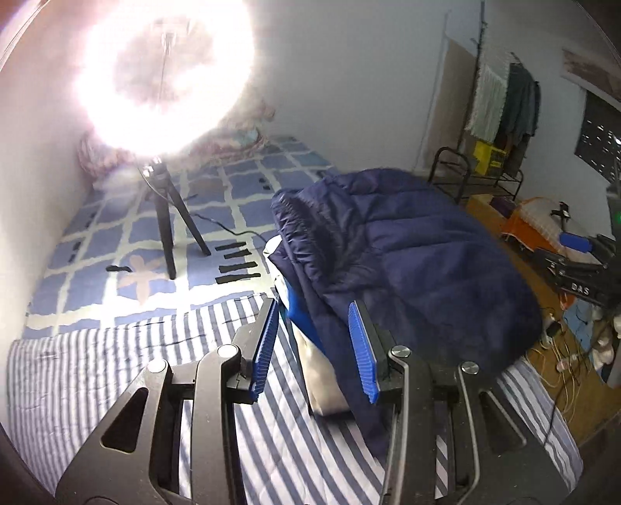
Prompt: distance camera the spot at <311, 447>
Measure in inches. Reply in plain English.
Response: Maybe 8 inches.

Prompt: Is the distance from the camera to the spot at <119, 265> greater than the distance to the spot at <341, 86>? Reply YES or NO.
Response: NO

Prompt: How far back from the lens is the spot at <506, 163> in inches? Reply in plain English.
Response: Somewhere near 68 inches.

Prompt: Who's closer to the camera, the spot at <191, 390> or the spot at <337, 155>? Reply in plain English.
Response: The spot at <191, 390> is nearer the lens.

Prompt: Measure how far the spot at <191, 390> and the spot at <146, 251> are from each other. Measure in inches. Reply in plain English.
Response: About 19 inches apart.

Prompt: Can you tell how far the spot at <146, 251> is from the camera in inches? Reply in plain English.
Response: Its depth is about 17 inches.

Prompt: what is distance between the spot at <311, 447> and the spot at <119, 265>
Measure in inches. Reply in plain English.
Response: Looks like 19 inches.

